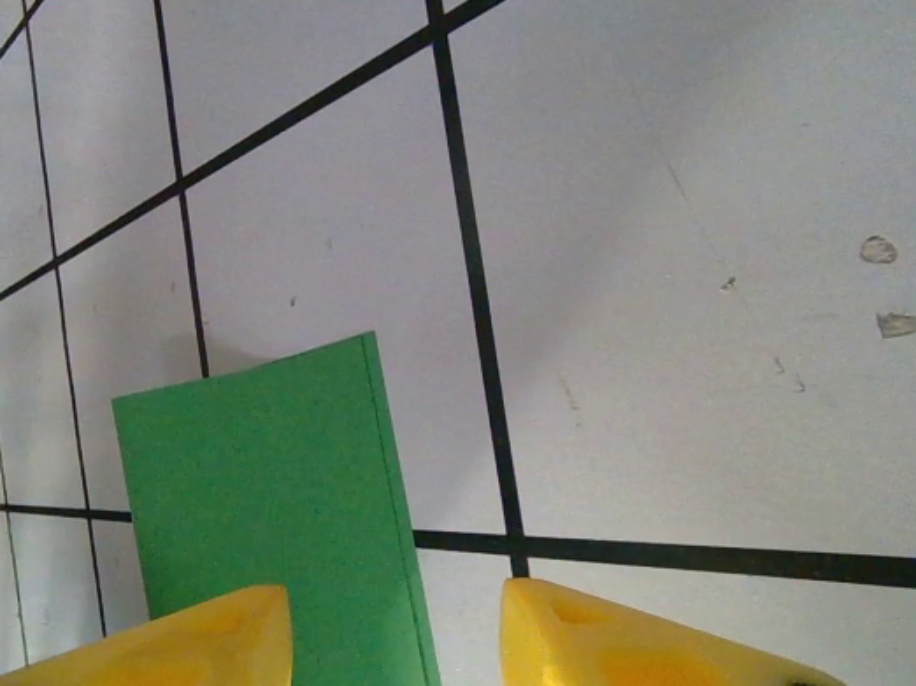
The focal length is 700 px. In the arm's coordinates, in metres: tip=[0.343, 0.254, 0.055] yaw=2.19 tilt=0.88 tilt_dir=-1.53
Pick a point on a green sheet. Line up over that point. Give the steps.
Green sheet: pixel (262, 471)
Spot straight below the gripper: (563, 548)
Error right in the image ≈ -0.085 m
Error up in the image ≈ 0.005 m
Image right, in the arm's axes = (cos(yaw), sin(yaw)) = (cos(2.19), sin(2.19)) = (-0.580, 0.814)
Image up, in the arm's axes = (-sin(yaw), cos(yaw)) = (-0.814, -0.580)
Move = error right × image right + error up × image up = -0.085 × (-0.580, 0.814) + 0.005 × (-0.814, -0.580) = (0.045, -0.072) m
Goal = tip + move = (0.343, 0.254) + (0.045, -0.072) = (0.388, 0.182) m
Length of the move = √(0.045² + (-0.072)²) = 0.085 m
Lined up before the move (within 0.02 m)? 0.085 ≥ 0.02, so no
